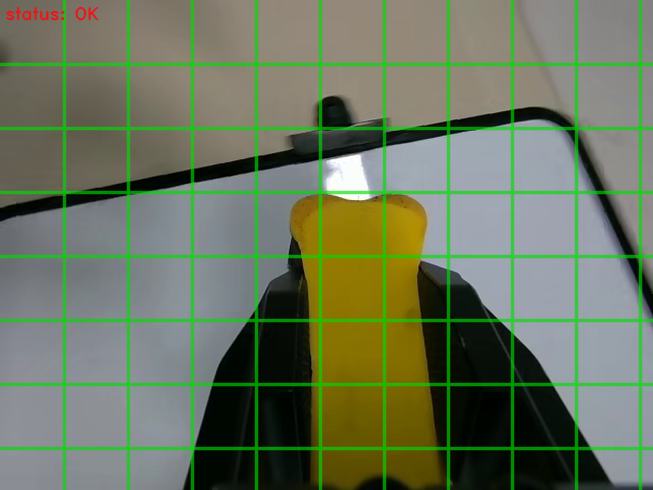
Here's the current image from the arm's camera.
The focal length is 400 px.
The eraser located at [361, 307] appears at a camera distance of 3.4 in.
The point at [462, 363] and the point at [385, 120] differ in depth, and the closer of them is the point at [462, 363].
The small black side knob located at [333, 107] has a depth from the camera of 5.4 in.
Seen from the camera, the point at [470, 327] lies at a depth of 2.8 in.
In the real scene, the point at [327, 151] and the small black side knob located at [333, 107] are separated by 0.7 in, point to point.
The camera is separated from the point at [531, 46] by 6.0 in.
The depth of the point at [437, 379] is 3.0 in.
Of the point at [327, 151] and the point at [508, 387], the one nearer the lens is the point at [508, 387].
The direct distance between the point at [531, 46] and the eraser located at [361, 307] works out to 5.2 in.
